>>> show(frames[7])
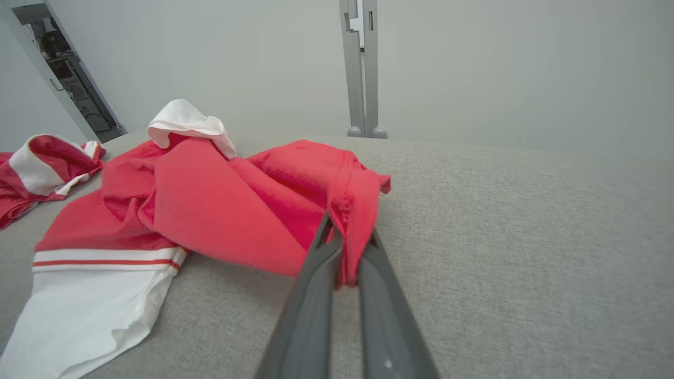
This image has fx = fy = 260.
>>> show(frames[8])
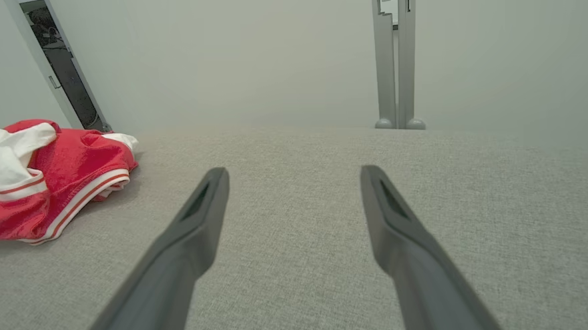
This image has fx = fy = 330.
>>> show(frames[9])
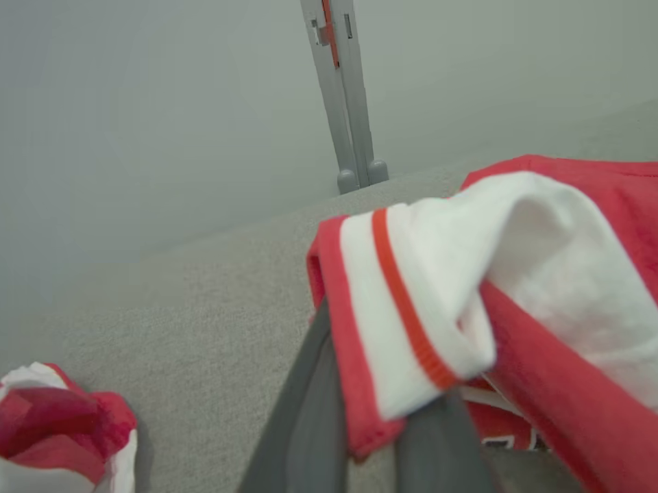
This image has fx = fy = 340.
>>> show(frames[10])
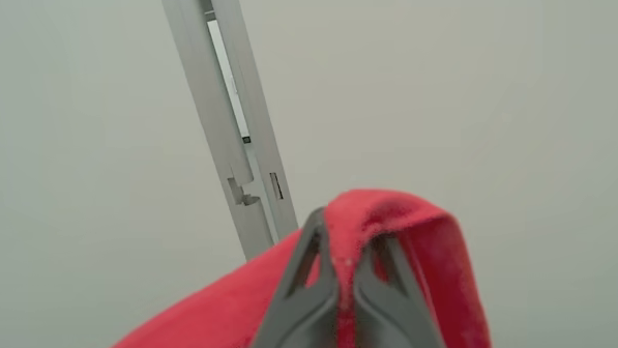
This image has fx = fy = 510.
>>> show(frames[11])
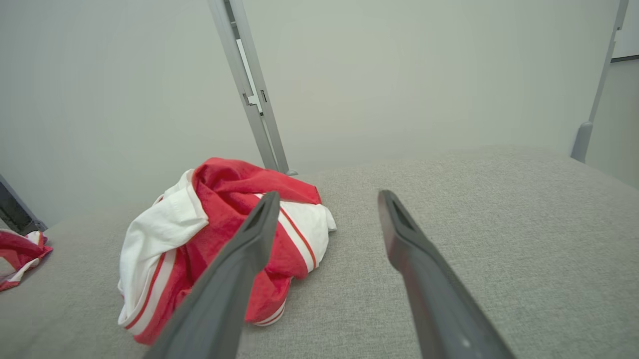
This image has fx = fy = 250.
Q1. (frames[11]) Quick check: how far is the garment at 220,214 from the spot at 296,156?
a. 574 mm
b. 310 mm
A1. a

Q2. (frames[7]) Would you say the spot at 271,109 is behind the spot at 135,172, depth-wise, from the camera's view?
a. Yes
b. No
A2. a

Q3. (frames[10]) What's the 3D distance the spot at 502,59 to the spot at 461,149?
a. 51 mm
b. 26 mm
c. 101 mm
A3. c

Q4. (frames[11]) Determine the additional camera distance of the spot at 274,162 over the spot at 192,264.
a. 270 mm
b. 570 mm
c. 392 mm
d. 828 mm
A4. b

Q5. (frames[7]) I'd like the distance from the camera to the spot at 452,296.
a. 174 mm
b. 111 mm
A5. a

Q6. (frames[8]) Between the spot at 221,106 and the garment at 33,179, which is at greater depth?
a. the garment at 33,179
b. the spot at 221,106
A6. b

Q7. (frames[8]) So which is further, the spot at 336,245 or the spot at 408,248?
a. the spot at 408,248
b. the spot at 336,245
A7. b

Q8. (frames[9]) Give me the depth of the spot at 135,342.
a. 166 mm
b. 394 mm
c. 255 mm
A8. c

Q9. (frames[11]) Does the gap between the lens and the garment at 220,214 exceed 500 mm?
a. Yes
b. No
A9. b

